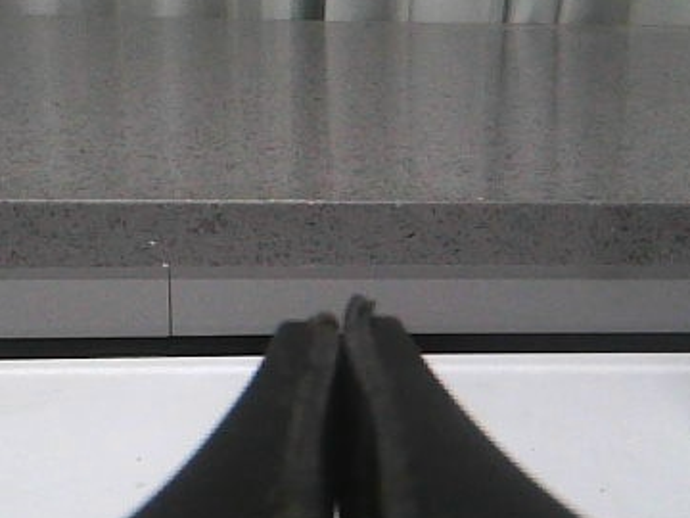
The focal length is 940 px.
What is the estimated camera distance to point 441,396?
0.10 m

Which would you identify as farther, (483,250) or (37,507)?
(483,250)

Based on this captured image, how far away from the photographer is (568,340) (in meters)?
0.57

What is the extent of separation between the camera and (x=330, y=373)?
10.9 centimetres

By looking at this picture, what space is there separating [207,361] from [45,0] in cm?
70.7

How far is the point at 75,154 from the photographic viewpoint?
1.924 feet

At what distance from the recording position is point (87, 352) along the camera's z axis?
0.55 m

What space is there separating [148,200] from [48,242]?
5.9cm

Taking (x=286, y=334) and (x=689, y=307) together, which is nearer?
(x=286, y=334)

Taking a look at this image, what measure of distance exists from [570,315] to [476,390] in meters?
0.08

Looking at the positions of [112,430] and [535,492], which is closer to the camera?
[535,492]

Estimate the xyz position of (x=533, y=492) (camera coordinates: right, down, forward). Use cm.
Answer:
(1.6, 1.9, 8.1)

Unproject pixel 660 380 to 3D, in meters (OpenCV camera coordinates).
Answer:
(0.177, 0.067, 0.542)

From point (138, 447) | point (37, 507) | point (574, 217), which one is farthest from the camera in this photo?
point (574, 217)

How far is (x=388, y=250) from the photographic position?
1.738 feet

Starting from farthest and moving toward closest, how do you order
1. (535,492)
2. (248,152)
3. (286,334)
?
1. (248,152)
2. (286,334)
3. (535,492)

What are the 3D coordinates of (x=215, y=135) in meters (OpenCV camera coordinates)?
(-0.089, -0.084, 0.637)

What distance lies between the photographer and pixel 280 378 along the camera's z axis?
105 mm

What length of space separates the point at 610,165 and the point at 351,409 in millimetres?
512

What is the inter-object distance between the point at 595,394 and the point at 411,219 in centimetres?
13.8

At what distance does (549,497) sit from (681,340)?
525 millimetres

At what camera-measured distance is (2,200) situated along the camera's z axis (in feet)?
1.66

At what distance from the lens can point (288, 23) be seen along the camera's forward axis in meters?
1.08
